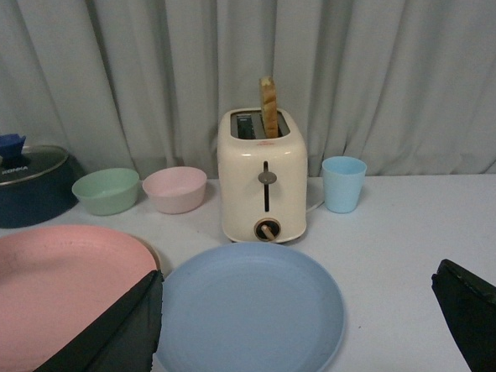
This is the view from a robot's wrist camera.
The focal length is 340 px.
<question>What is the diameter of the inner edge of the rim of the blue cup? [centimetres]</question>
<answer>~7 cm</answer>
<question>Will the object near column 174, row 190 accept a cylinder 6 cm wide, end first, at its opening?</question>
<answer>yes</answer>
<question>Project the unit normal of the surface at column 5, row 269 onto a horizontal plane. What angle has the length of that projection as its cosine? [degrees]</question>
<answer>~54 degrees</answer>
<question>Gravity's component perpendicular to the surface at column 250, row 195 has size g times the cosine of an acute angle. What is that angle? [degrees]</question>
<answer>~89 degrees</answer>
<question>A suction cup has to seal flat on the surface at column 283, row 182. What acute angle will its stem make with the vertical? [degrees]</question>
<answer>~89 degrees</answer>
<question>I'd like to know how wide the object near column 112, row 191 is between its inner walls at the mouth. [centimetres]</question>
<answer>~11 cm</answer>
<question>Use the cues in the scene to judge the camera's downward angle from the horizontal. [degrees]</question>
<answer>~28 degrees</answer>
